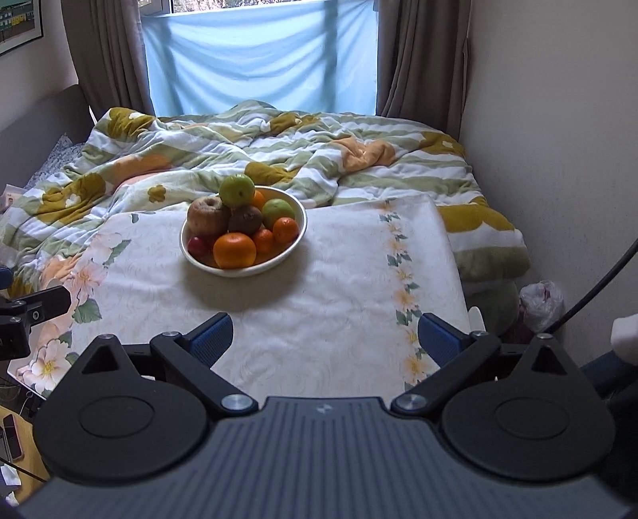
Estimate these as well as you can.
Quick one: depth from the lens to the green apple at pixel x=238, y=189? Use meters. Approximately 0.402 m
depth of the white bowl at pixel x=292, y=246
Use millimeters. Approximately 391 mm
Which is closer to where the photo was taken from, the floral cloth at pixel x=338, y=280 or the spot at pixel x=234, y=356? The spot at pixel x=234, y=356
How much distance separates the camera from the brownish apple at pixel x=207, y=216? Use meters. Approximately 0.398 m
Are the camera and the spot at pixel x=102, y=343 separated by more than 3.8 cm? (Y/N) Y
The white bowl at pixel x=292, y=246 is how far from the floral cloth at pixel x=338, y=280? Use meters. Approximately 0.075 m
